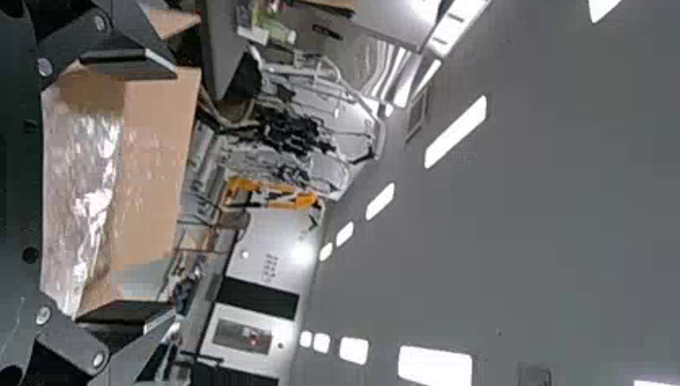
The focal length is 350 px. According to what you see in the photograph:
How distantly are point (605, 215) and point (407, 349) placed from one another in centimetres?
229.2

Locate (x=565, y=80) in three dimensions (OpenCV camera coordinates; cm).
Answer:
(159.1, -79.5, 246.5)

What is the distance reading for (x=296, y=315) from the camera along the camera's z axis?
386.01 inches

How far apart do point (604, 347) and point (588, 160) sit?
3.421 ft

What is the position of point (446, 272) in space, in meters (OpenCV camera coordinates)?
(1.001, 0.750, 3.311)

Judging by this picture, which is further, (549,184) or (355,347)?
(355,347)

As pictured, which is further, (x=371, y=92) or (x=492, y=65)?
(x=371, y=92)

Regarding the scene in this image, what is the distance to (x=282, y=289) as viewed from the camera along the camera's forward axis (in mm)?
9882

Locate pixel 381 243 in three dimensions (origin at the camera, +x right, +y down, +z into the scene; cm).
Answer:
(63.4, 77.2, 540.5)

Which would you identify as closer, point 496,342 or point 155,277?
point 496,342

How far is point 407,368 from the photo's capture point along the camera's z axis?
11.068 feet

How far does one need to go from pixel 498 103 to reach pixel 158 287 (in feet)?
13.461

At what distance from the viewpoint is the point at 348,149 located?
7.074m

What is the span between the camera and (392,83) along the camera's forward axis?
498.5 cm

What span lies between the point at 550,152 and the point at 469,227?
982 millimetres

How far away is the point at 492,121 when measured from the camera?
3.284 meters

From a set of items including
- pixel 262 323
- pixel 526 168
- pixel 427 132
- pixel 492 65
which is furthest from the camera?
pixel 262 323

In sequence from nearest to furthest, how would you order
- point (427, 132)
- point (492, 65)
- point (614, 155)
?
point (614, 155) → point (492, 65) → point (427, 132)

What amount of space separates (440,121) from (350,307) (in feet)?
11.210

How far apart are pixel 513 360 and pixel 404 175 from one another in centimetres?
339.3

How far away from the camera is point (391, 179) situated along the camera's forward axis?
19.166ft

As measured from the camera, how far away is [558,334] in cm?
192.3

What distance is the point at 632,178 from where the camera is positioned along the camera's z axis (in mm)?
1781
